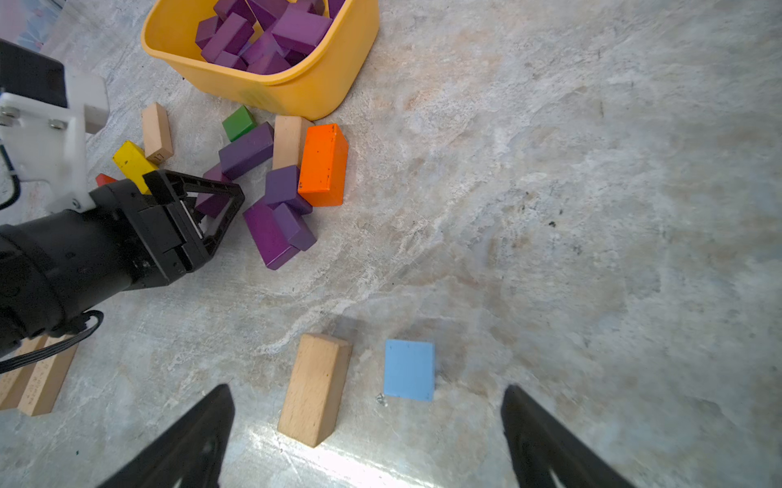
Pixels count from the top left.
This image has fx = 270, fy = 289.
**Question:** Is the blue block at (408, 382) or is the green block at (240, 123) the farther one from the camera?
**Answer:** The green block is the more distant one.

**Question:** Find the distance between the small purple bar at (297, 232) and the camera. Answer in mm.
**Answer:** Its depth is about 240 mm.

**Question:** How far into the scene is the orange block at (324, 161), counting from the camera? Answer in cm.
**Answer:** Close to 24.7 cm.

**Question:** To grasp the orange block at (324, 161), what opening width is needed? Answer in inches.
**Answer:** Best guess: 1.6 in.

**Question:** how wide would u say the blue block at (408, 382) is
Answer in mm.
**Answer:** It's about 34 mm across.

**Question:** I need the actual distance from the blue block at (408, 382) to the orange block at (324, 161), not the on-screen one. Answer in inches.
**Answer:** Straight line: 7.1 in.

